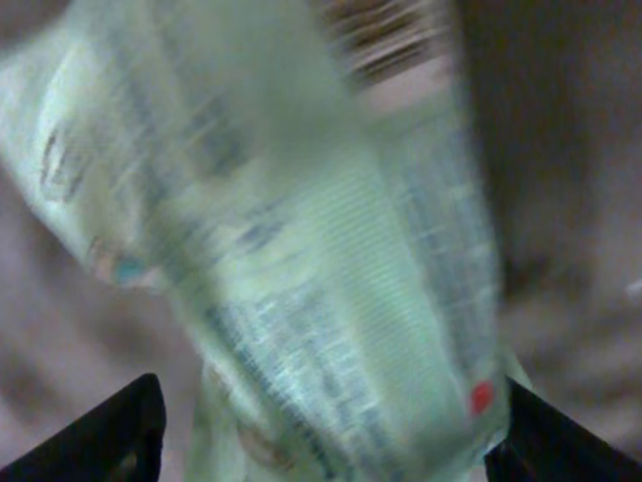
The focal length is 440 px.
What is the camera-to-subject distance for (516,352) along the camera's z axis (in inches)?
4.48

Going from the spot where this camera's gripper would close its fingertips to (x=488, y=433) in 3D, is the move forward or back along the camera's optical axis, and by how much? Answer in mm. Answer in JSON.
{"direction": "back", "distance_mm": 21}

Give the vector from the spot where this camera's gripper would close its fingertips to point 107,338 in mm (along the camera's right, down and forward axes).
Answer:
(-54, -9, 16)

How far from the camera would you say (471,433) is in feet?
0.241

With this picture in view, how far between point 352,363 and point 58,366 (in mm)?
87

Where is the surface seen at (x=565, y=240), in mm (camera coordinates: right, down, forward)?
(59, 0, 103)

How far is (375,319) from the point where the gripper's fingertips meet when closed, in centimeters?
3.3

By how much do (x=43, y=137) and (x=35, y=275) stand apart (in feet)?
0.117

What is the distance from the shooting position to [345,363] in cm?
7.1

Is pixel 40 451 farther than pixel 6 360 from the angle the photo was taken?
No

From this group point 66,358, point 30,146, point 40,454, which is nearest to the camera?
point 40,454

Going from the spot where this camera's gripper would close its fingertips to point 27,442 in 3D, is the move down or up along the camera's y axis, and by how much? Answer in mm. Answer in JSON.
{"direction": "down", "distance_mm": 23}

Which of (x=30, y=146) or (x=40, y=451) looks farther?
(x=30, y=146)

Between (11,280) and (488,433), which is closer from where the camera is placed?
(488,433)

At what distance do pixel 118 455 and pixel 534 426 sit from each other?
0.071 metres

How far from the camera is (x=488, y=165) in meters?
0.097

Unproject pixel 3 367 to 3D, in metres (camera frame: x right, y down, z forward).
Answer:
(-0.084, 0.033, 0.114)

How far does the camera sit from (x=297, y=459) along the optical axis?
0.072 meters

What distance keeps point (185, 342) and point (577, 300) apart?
0.330 ft

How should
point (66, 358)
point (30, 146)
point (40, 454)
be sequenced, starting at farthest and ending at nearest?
point (66, 358) → point (30, 146) → point (40, 454)

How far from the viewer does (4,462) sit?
12.5cm

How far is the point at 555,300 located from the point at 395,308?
6.0 centimetres

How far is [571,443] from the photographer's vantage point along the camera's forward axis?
63 mm

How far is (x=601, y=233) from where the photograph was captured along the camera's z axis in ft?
0.337

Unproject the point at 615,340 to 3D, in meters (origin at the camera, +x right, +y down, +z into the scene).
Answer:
(0.078, 0.026, 0.113)

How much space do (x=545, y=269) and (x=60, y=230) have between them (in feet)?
0.376

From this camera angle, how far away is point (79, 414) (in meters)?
0.119
